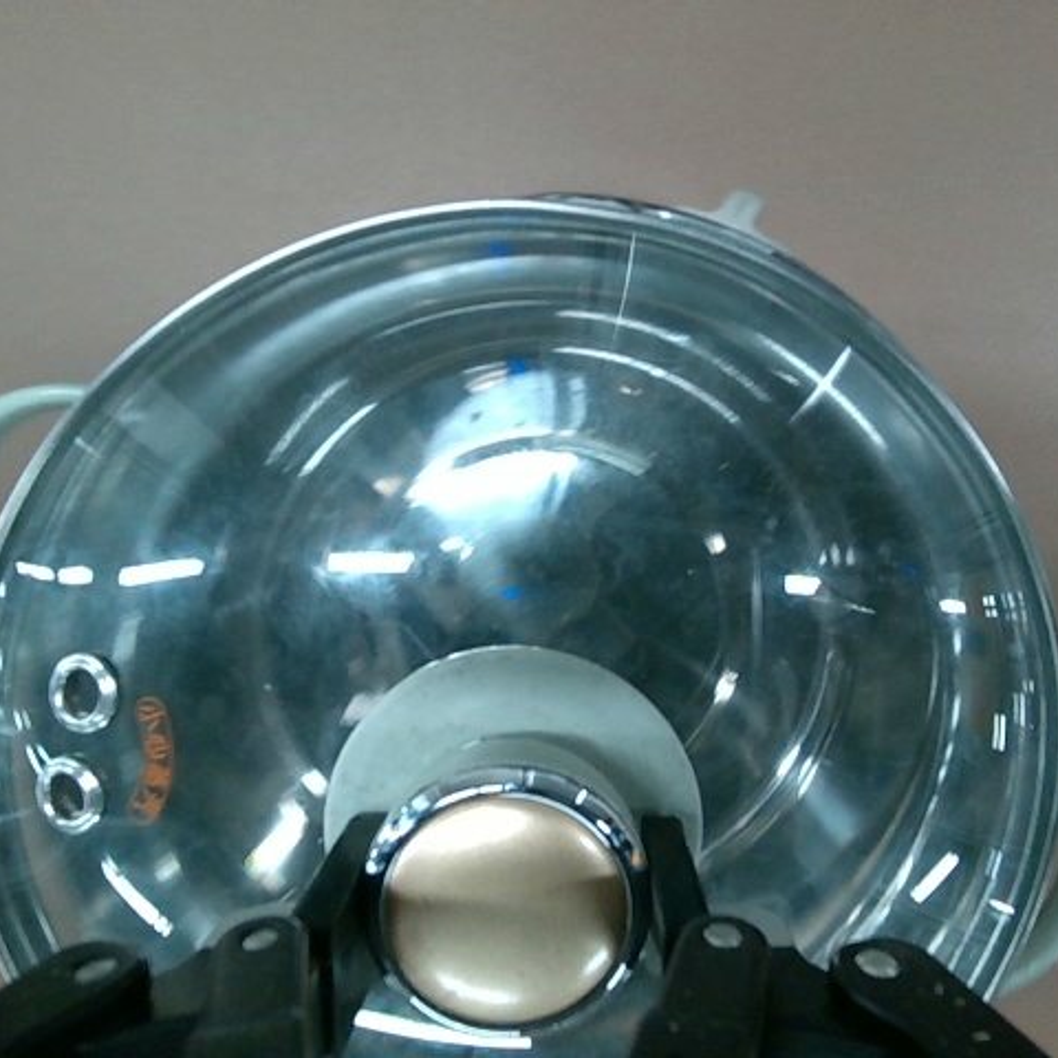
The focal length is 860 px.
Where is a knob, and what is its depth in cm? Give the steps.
Position in the image: (510, 909)
Edges: (382, 910), (629, 910)
Span in pixels = 629 - 382 = 247 px
Physical span: about 3.8 cm
Distance = focal length * physical span / span in pixels = 860 * 3.8 / 247 = 13.2 cm
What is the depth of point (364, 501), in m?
0.206
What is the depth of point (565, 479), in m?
0.206
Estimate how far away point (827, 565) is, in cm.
21.0
